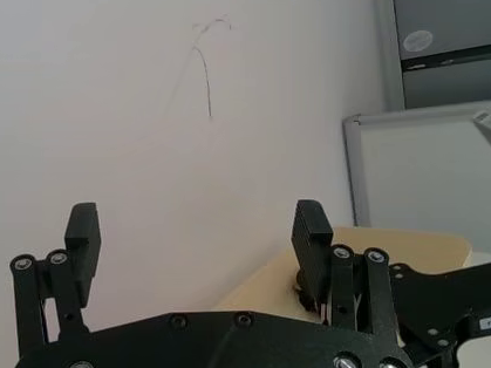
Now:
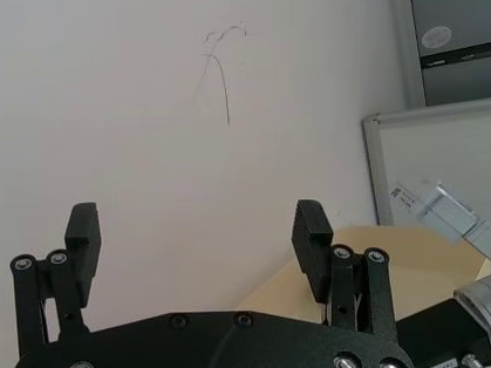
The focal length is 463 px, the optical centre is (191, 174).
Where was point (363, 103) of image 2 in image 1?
[345, 104]
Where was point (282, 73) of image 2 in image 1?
[266, 70]
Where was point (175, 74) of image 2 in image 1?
[157, 66]
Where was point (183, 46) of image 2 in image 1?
[166, 37]
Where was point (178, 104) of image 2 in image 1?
[160, 97]
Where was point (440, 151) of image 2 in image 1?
[419, 154]
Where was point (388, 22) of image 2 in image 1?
[370, 24]
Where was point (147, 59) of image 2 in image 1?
[128, 48]
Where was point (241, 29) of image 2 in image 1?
[227, 23]
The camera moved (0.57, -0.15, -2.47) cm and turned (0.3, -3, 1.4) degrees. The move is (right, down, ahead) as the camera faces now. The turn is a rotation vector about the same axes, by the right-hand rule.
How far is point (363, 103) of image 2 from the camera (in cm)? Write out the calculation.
In image 1: (345, 104)
Lens distortion: small
Without the rotation = (345, 104) rotated by (-0.3, 3, -1.4) degrees = (371, 101)
Disparity in x = 371 - 363 = 8 px, too small to triangulate
Depth by eye ~ 112.4 cm
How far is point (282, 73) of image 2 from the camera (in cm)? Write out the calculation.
In image 1: (266, 70)
Lens distortion: small
Without the rotation = (266, 70) rotated by (-0.3, 3, -1.4) degrees = (288, 69)
Disparity in x = 288 - 282 = 6 px, too small to triangulate
Depth by eye ~ 85.0 cm
